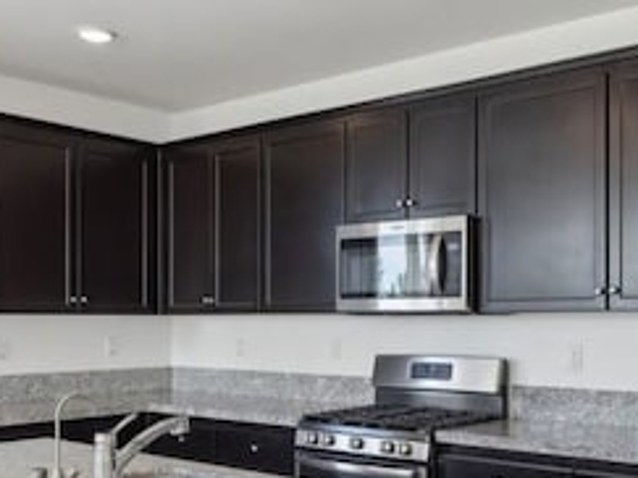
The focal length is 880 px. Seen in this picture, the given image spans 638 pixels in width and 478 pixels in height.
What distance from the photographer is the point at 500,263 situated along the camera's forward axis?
3.62 metres

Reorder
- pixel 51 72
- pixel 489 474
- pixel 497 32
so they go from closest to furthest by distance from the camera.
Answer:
pixel 489 474 → pixel 497 32 → pixel 51 72

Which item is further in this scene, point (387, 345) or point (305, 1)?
point (387, 345)

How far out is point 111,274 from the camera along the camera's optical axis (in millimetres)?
4908

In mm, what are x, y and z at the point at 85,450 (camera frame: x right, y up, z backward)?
(-730, -672, -2802)

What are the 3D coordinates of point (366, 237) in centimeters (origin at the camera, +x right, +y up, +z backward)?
(23, 0, -410)

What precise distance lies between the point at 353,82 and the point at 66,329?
6.89 feet

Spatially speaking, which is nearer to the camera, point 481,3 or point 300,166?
point 481,3

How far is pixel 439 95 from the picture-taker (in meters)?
3.87

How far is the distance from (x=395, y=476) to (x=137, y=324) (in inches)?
97.4

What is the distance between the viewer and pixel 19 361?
484cm

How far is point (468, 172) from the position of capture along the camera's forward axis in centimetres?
376

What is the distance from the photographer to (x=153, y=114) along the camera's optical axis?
561cm

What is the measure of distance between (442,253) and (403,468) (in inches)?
37.0

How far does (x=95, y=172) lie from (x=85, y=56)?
2.20 feet

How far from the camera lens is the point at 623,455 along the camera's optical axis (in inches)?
112

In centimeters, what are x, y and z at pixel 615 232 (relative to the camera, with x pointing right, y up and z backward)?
(113, 2, -326)

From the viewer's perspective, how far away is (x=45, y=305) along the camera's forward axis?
15.1 ft

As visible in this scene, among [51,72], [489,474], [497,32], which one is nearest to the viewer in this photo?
[489,474]

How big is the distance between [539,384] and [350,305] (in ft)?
3.13

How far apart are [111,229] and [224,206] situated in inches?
25.0

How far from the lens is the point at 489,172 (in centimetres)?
368
